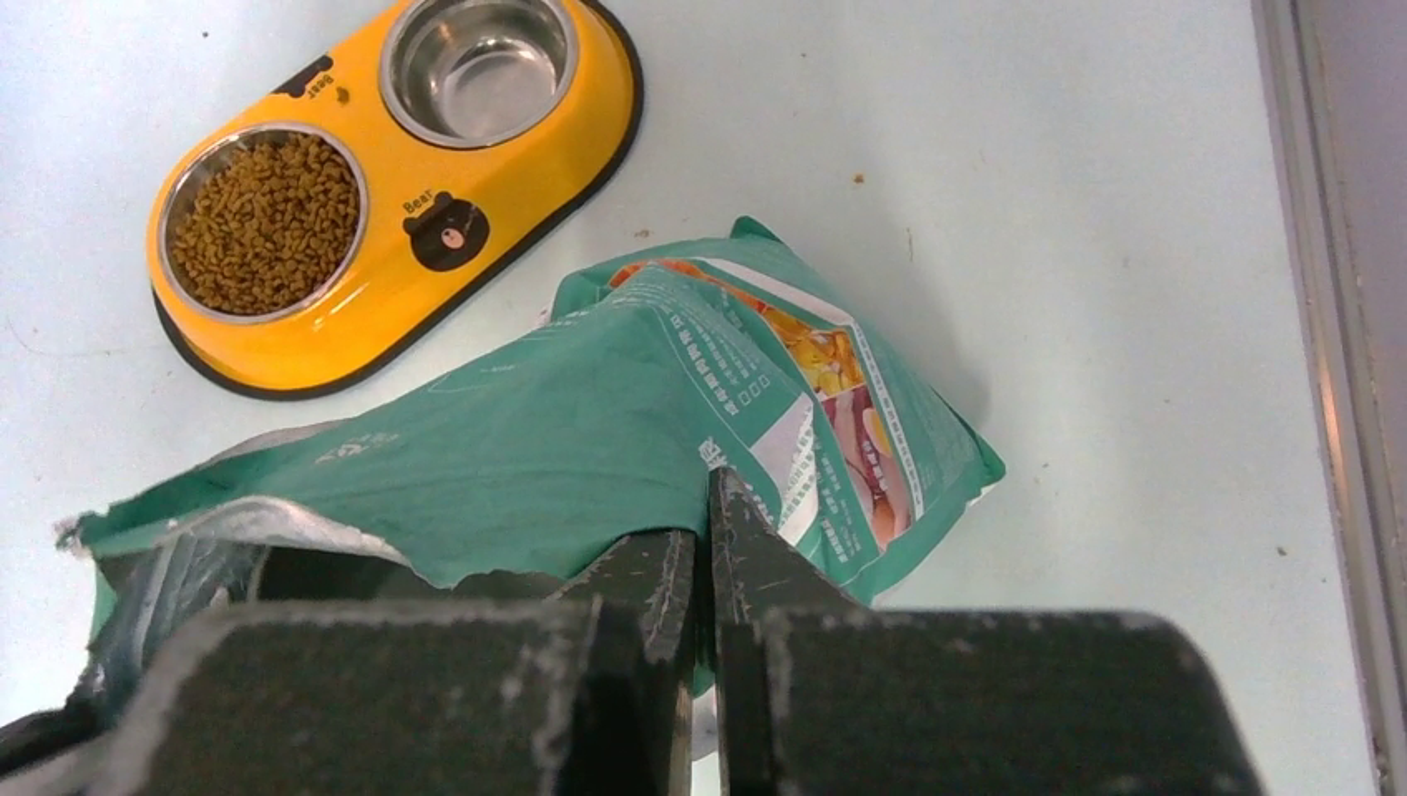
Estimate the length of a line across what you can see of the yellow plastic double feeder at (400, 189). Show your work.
True size ≈ 18.9 cm
Edge pixels: (308, 66), (475, 289)
Size in the image = sqrt((475 - 308)^2 + (289 - 66)^2) = 279 px
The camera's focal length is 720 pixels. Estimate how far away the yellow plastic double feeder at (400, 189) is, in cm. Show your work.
Distance = focal length * true size / size in the image = 720 * 18.9 / 279 = 48.8 cm
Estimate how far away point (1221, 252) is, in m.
0.463
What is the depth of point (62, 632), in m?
0.448
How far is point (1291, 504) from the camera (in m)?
0.426
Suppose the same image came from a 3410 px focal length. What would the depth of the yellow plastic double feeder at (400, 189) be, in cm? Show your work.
Distance = focal length * true size / size in the image = 3410 * 18.9 / 279 = 231.0 cm
